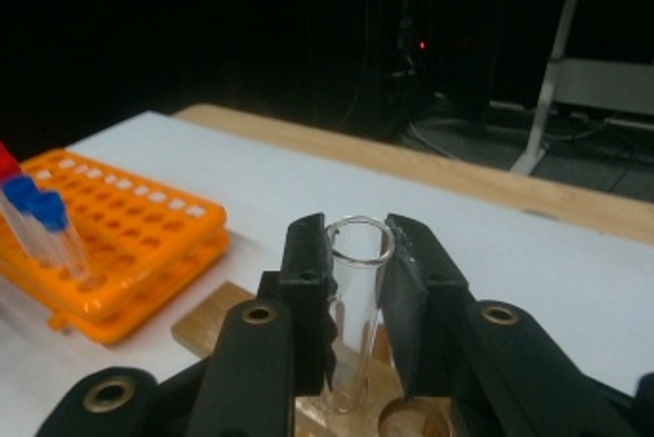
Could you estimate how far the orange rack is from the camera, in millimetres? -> 304
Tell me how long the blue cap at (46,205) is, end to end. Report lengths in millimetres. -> 21
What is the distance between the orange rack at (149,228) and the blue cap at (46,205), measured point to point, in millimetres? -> 93
